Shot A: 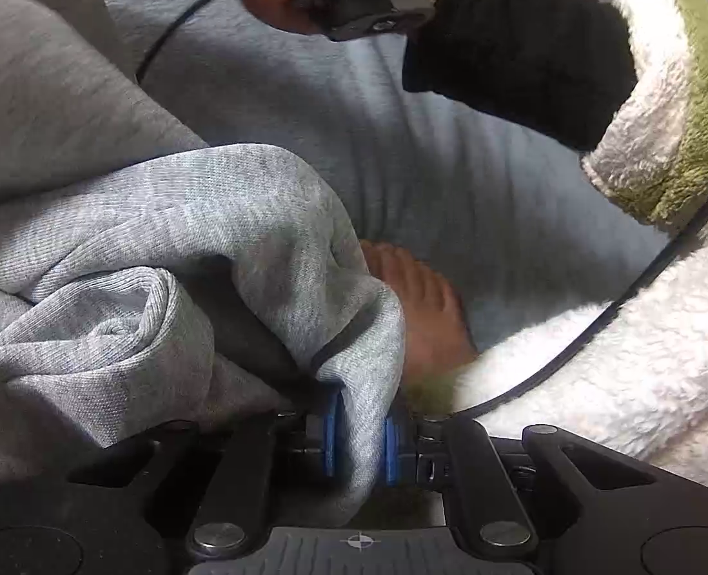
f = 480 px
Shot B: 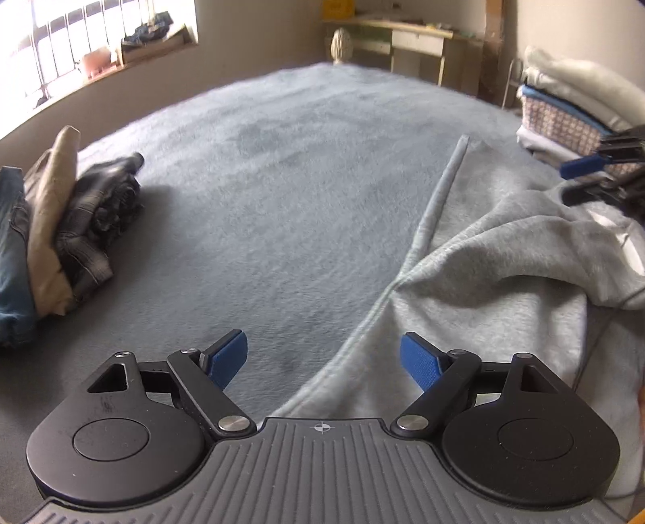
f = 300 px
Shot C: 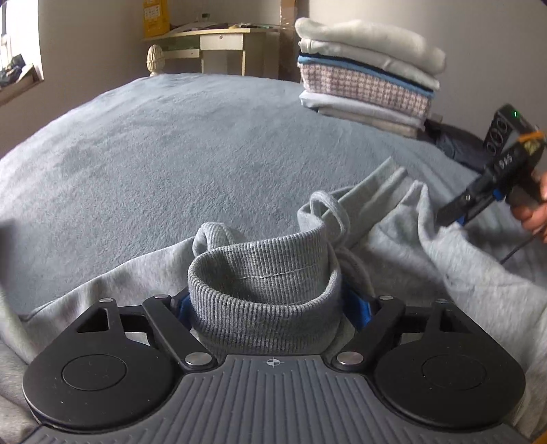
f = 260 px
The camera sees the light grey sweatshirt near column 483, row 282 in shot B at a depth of 21.7 cm.
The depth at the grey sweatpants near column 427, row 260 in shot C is 19.6 cm.
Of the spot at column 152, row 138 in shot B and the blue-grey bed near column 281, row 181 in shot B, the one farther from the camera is the spot at column 152, row 138 in shot B.
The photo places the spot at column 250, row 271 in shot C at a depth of 11.5 cm.
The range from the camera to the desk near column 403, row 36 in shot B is 107.4 cm.
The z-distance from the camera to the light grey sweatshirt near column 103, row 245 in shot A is 10.0 cm.
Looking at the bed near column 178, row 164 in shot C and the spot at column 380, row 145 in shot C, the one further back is the spot at column 380, row 145 in shot C.
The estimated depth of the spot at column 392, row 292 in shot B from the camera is 22.7 cm.
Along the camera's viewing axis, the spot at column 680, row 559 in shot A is 4.7 cm out.
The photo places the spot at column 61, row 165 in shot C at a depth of 31.7 cm.
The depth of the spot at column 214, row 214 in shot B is 30.7 cm.
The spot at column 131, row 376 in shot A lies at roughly 8.7 cm from the camera.
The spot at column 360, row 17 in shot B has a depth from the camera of 118.1 cm.
